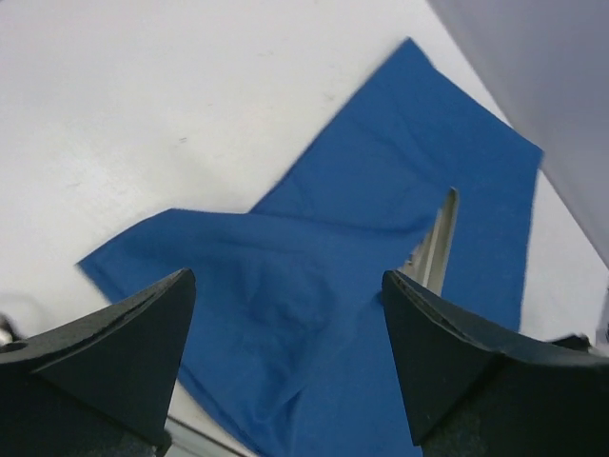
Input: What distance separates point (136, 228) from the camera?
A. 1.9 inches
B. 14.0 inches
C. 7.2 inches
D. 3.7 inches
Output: B
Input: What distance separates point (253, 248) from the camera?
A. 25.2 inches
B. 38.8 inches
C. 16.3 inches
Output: C
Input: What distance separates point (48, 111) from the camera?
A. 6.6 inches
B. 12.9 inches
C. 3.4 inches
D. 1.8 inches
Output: B
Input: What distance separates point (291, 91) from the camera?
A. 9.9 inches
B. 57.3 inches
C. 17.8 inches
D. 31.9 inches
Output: C
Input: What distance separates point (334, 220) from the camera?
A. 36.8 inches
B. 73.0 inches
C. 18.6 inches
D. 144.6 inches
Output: C
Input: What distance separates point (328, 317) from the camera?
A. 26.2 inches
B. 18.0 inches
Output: B
